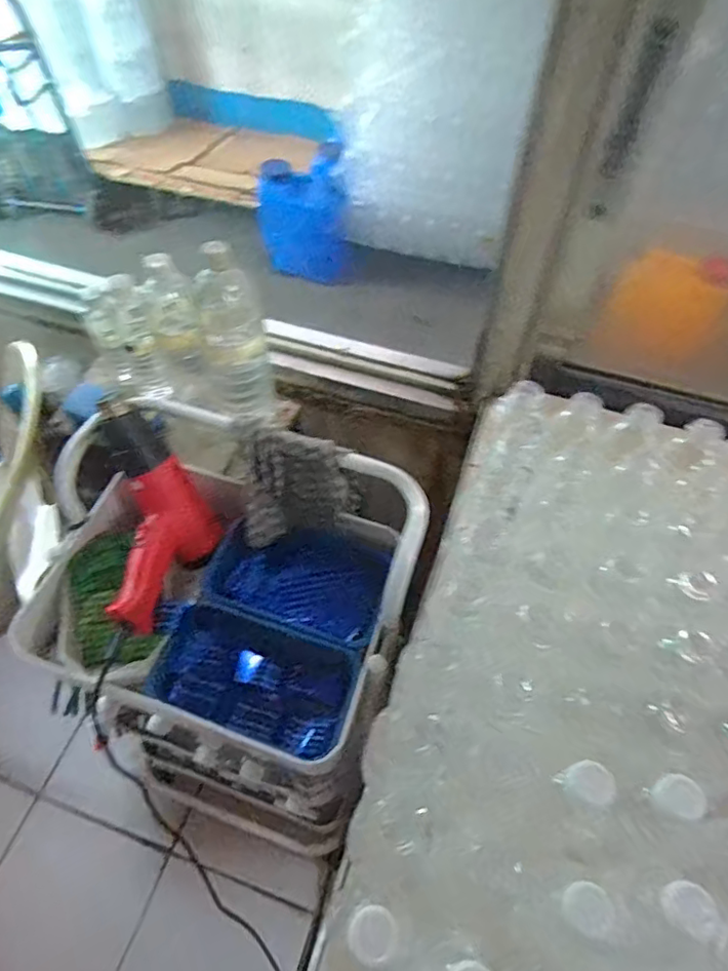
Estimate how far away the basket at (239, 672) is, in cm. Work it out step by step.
Endpoints: (163, 647), (345, 713)
True size ≈ 22.9 cm
Size in the image = √((345 - 163)² + (713 - 647)²) = 194 px
Focal length ≈ 580 px
Distance = focal length × true size / size in the image = 580 × 22.9 / 194 = 68.5 cm
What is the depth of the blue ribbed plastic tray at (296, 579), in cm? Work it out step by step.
Endpoints: (215, 553), (378, 611)
True size ≈ 22.4 cm
Size in the image = √((378 - 215)² + (611 - 553)²) = 173 px
Distance = focal length × true size / size in the image = 580 × 22.4 / 173 = 75.1 cm
